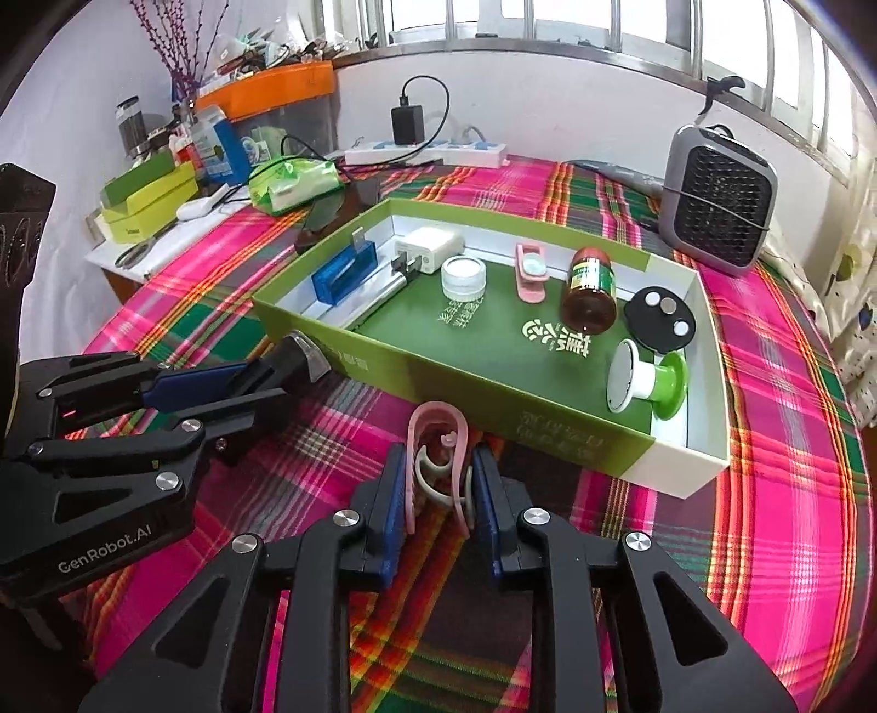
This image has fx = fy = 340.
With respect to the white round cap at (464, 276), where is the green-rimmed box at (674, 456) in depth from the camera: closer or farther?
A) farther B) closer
B)
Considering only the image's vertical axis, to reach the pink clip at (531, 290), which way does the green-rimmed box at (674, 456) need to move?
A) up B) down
A)
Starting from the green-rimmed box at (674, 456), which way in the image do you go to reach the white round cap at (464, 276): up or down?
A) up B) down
A)
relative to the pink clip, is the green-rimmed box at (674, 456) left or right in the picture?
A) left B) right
B)
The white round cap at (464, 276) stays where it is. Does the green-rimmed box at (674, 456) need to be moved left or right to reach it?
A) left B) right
A)
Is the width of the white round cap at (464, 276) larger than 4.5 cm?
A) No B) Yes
A)
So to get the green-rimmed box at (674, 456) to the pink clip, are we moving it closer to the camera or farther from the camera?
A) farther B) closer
A)
